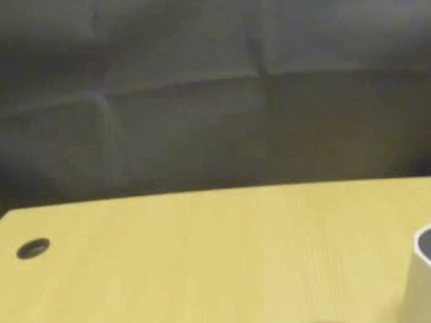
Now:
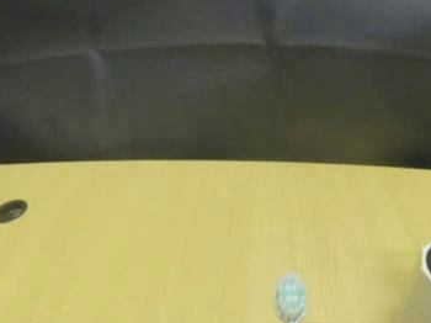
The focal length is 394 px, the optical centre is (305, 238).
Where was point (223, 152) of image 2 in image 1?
[231, 181]
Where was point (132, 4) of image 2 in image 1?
[129, 49]
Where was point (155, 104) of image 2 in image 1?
[162, 141]
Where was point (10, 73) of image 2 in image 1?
[22, 121]
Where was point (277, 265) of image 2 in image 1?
[287, 273]
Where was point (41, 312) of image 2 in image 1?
out of view
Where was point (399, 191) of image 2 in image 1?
[400, 199]
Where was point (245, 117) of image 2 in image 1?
[247, 146]
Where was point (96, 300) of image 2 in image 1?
[119, 315]
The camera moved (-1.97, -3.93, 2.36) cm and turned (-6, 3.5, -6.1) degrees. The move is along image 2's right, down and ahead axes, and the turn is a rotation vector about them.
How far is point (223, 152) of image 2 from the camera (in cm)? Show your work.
In image 1: (231, 181)
Lens distortion: too large to triangulate
Depth by eye: about 68.2 cm
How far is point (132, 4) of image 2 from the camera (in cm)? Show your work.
In image 1: (129, 49)
Lens distortion: too large to triangulate
Depth by eye: about 48.4 cm
